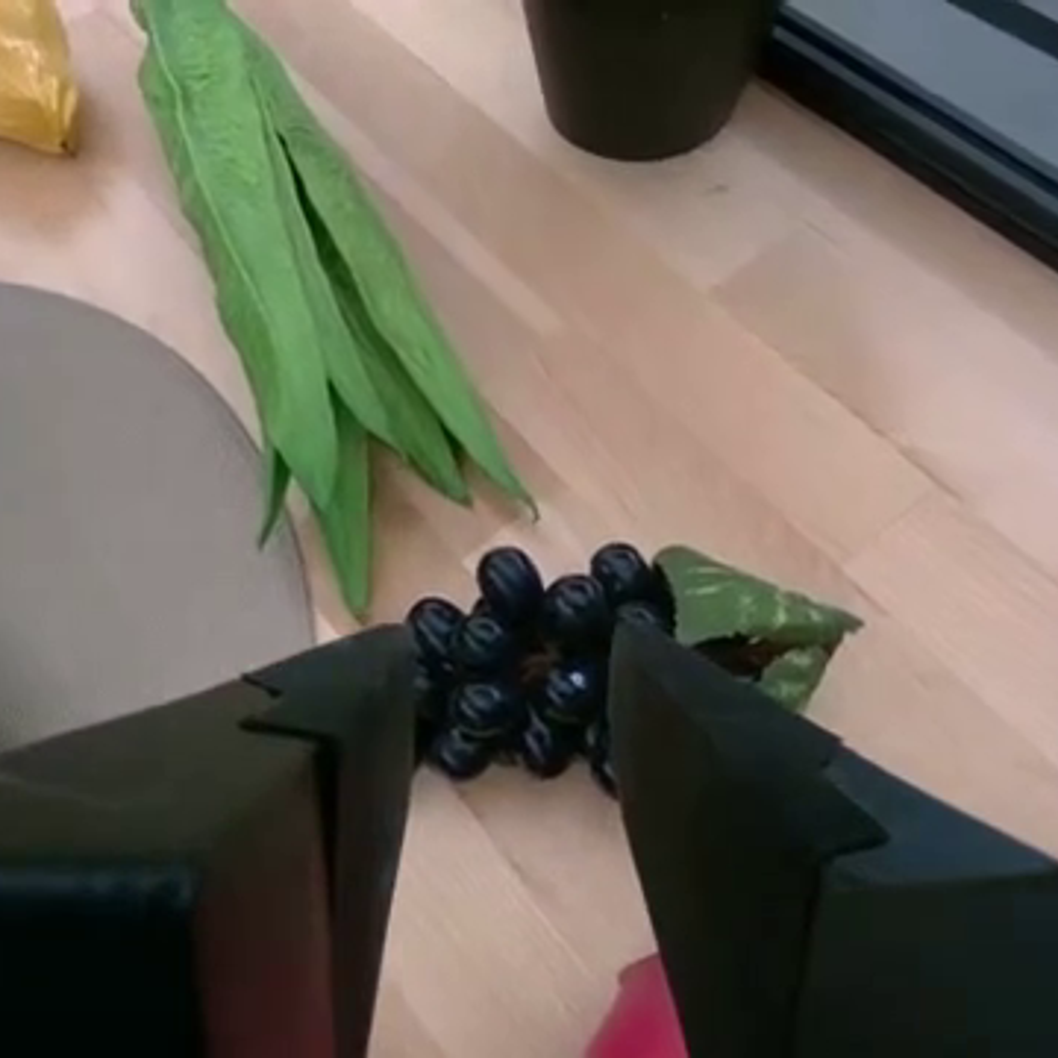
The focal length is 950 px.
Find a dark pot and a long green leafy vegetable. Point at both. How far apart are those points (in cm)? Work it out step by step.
Dark pot: pixel (648, 60), depth ≈ 35.6 cm
Long green leafy vegetable: pixel (348, 354), depth ≈ 32.2 cm
Difference in the image plane ≈ 16.2 cm
Depth difference = 35.6 - 32.2 = 3.4 cm
Distance = √(difference in the image plane² + depth difference²) = √(16.2² + 3.4²) = 16.6 cm
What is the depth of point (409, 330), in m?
0.35
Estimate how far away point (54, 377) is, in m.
0.39
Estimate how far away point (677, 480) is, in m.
0.34
